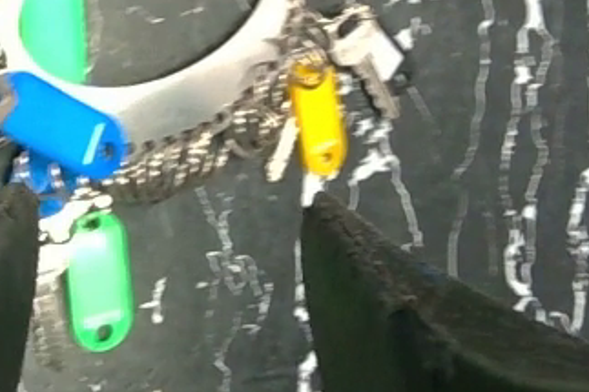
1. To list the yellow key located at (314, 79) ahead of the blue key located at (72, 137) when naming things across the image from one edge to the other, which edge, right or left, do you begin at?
Right
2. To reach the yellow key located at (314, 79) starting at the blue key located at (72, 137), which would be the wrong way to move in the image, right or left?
Left
